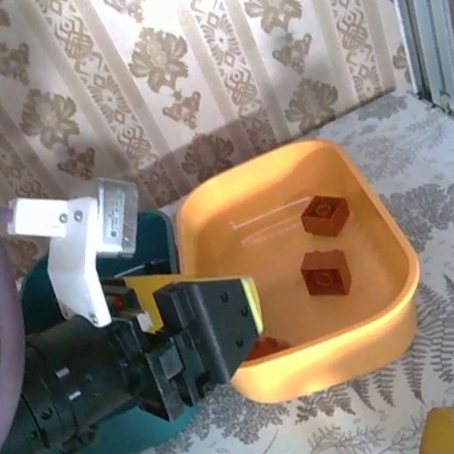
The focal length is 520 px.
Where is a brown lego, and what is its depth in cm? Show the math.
Location: (326, 274)
Opposite edges: (302, 272), (349, 272)
Span in the image = 349 − 302 = 47 px
Physical span ≈ 3.6 cm
Distance from the camera = focal length × physical span ÷ span in the image = 520 × 3.6 ÷ 47 = 39.8 cm
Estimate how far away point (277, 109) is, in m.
0.63
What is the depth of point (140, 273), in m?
0.54
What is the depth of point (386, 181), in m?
0.50
